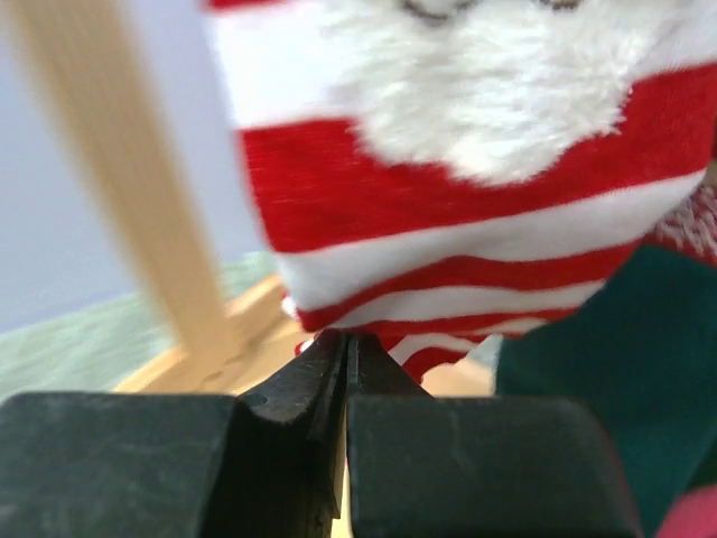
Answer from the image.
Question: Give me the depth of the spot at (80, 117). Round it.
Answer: In camera coordinates, the spot at (80, 117) has a depth of 20 centimetres.

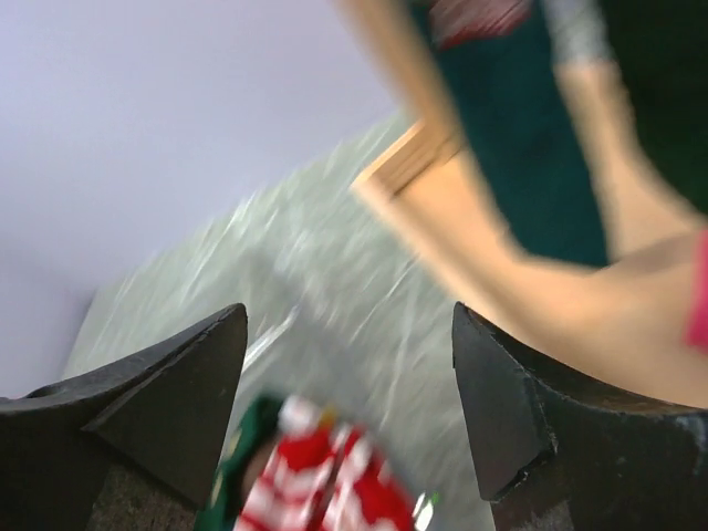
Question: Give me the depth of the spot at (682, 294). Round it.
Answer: In camera coordinates, the spot at (682, 294) has a depth of 30 centimetres.

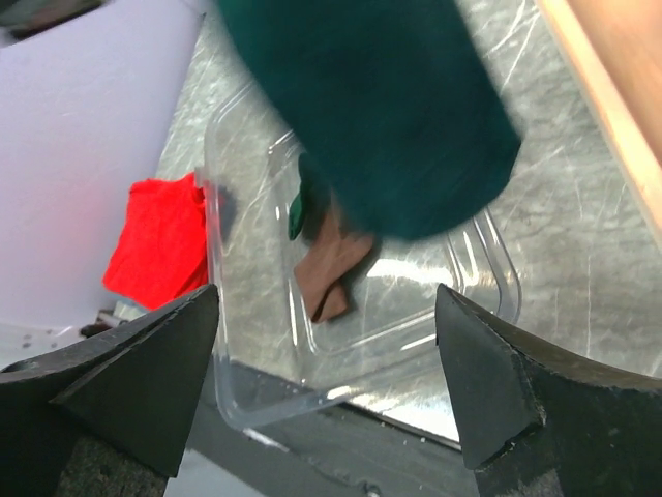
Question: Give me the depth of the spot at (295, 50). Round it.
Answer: In camera coordinates, the spot at (295, 50) has a depth of 13 centimetres.

